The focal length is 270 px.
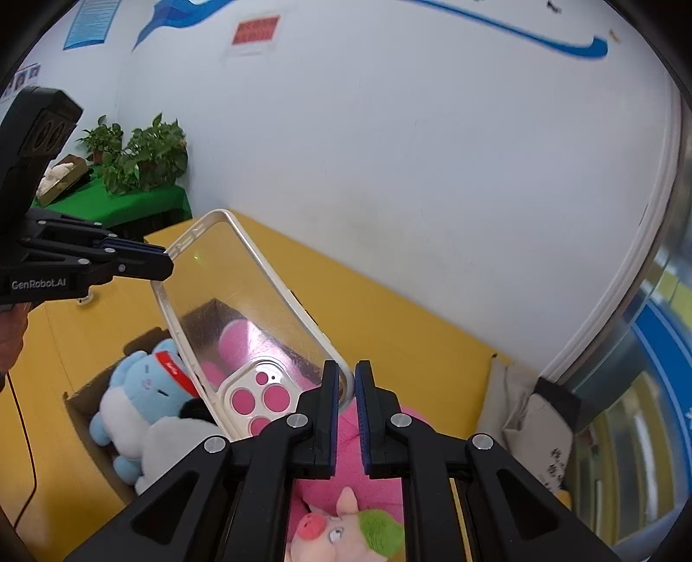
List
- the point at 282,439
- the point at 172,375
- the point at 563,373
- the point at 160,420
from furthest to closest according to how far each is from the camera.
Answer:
1. the point at 563,373
2. the point at 172,375
3. the point at 160,420
4. the point at 282,439

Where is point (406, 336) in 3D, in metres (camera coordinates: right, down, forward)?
(0.161, 0.095, 0.652)

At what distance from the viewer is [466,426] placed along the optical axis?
1.553 ft

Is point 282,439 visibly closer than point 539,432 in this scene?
Yes

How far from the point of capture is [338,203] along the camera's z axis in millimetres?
728

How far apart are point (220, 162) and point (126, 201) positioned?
485 mm

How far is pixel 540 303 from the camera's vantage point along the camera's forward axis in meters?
0.564

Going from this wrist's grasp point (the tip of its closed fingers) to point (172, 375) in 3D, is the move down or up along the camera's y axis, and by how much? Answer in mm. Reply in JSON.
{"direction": "down", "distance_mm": 60}

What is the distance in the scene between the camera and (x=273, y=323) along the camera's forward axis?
15.1 centimetres

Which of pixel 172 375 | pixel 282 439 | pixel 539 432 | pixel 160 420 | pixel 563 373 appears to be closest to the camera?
pixel 282 439

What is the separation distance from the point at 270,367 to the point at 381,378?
1.387 ft

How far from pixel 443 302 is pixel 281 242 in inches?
21.41

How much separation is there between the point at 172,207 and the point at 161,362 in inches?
40.64

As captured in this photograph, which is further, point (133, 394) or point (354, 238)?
point (354, 238)

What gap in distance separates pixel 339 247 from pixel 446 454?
0.757 metres

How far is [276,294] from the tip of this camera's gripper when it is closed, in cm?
6.3

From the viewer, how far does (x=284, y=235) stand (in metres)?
0.876

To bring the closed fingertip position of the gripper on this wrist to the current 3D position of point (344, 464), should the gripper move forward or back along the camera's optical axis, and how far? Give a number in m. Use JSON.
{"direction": "forward", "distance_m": 0.148}

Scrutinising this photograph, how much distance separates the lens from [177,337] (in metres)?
0.148

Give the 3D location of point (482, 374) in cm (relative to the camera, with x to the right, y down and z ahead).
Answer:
(36.9, 20.0, 61.1)

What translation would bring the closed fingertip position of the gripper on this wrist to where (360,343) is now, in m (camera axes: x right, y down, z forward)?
(0.039, 0.066, 0.461)

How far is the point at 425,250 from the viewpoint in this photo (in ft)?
2.205

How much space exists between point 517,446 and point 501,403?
133 mm

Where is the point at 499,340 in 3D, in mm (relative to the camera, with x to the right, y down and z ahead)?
(456, 122, 668)

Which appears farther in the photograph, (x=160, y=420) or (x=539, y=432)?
(x=539, y=432)

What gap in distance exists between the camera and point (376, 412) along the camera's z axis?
8.4 cm

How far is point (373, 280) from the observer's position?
0.793 meters
